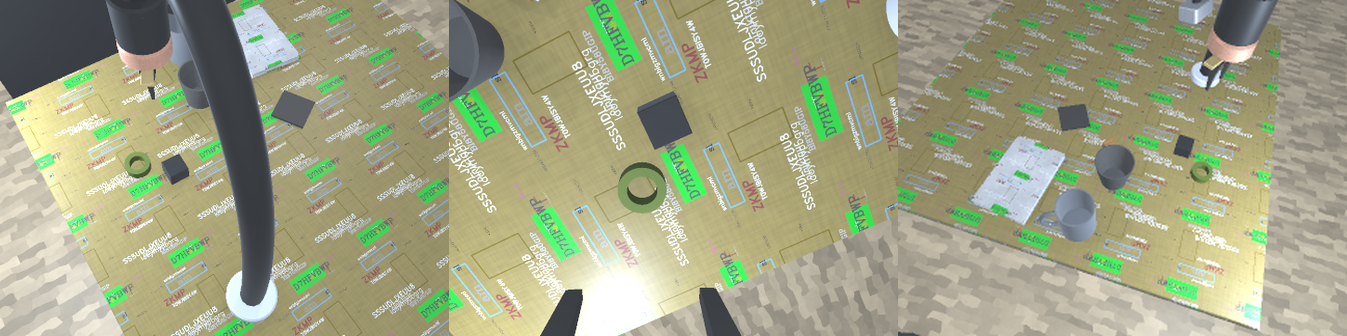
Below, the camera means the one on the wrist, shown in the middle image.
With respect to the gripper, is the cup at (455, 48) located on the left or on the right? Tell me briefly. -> Hmm, left.
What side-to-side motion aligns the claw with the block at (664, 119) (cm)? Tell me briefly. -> I'd say 2.1 centimetres to the right.
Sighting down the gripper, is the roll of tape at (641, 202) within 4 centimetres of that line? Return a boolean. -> False
